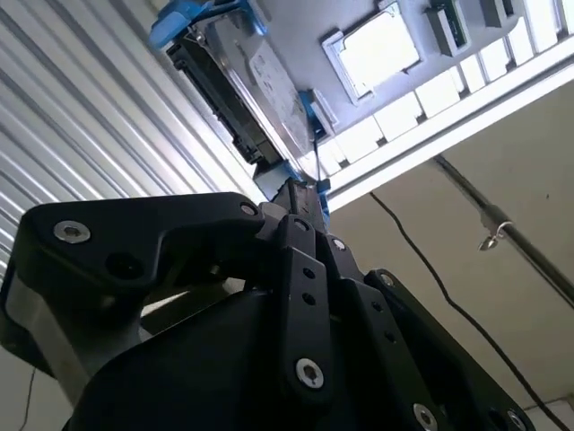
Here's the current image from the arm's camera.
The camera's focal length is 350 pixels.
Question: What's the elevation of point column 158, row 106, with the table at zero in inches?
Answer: 0.0

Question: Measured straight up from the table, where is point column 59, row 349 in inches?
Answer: 10.7

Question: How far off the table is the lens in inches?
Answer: 12.3

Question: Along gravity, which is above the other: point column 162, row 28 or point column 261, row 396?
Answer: point column 261, row 396

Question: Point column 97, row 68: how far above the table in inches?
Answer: 0.0

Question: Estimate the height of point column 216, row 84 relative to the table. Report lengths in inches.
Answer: 6.0

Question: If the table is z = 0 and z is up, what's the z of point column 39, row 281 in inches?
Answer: 10.4

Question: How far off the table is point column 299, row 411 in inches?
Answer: 11.1

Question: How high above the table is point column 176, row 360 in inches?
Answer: 10.8

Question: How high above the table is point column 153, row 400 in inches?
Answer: 11.1

